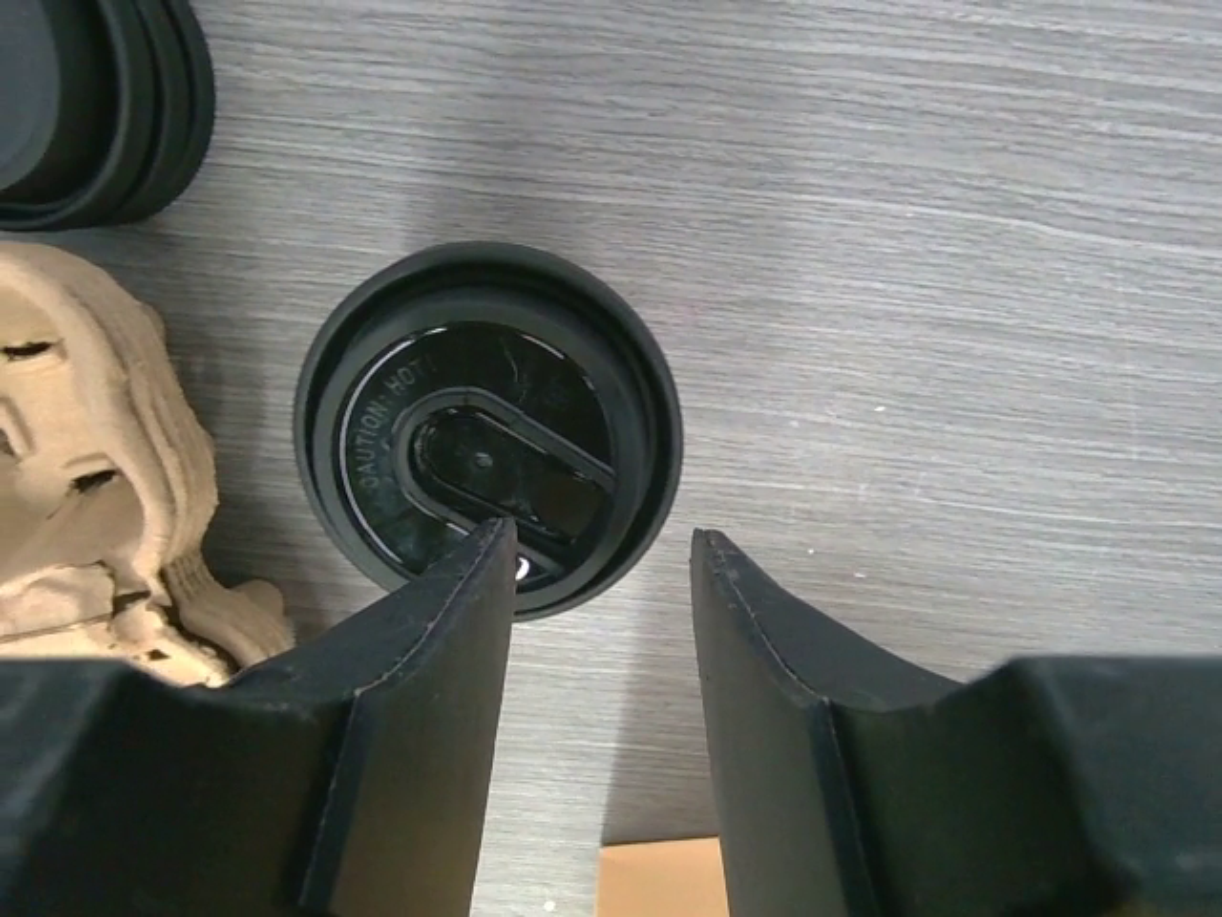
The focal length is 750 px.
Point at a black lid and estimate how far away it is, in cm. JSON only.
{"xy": [482, 383], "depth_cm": 15.4}
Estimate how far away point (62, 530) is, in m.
0.230
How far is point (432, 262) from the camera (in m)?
0.155
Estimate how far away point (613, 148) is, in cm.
23.4
